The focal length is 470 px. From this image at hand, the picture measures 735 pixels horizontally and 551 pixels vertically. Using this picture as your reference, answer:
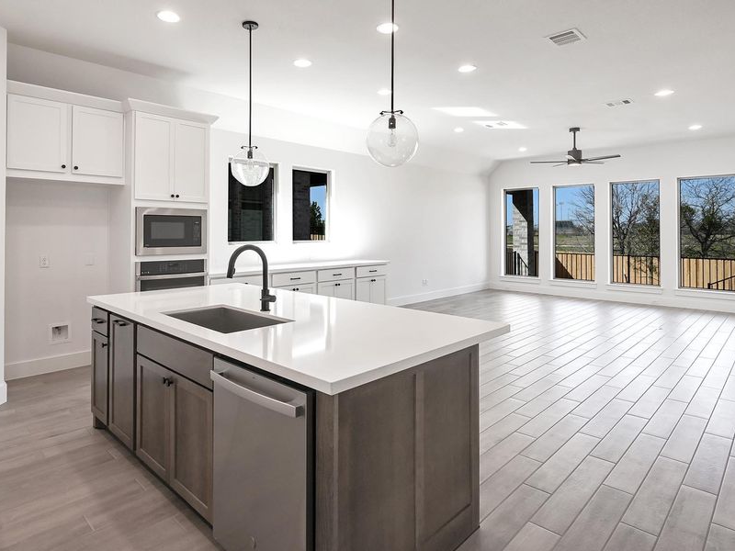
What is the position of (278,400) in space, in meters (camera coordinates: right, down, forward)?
(-0.28, 0.39, 1.48)

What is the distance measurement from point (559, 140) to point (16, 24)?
7496 millimetres

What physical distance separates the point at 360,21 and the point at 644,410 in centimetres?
344

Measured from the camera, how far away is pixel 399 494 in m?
1.60

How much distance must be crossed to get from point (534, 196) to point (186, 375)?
30.9 ft

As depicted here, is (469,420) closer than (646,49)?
Yes

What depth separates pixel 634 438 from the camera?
300 centimetres

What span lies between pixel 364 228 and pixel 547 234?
14.6ft

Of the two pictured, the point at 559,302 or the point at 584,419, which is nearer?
the point at 584,419

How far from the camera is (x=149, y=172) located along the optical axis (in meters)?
4.13

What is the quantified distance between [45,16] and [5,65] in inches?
19.8

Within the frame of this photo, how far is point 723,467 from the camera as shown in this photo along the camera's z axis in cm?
265

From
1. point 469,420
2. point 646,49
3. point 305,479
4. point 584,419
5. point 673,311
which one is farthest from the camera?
point 673,311

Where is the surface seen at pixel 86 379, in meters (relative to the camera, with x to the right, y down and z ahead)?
(-2.42, 0.90, 3.94)

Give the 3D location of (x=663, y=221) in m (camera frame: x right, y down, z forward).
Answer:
(5.14, -0.94, 8.63)

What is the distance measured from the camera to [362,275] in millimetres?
6602

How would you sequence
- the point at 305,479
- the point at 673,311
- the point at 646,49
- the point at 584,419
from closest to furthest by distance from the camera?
the point at 305,479
the point at 584,419
the point at 646,49
the point at 673,311

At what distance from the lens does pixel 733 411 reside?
137 inches

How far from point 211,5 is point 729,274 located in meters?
8.84

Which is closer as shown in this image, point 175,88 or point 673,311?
point 175,88

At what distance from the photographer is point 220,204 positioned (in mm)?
5485

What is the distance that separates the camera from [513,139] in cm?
800

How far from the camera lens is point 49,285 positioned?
13.4ft
